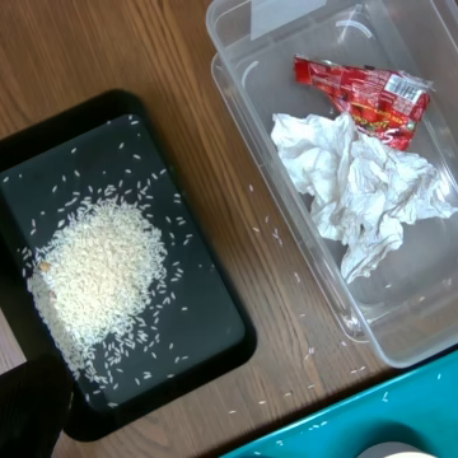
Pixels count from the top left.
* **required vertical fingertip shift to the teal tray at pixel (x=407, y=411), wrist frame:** 27.6 cm down
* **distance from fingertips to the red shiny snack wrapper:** 35.0 cm
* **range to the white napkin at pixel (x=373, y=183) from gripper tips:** 31.3 cm
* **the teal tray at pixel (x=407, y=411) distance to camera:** 41.7 cm
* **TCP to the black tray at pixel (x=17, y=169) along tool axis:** 30.5 cm
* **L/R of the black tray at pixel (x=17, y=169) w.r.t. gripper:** left
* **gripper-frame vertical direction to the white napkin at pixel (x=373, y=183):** down
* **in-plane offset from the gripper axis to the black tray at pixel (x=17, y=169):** 24.0 cm left and 4.8 cm down
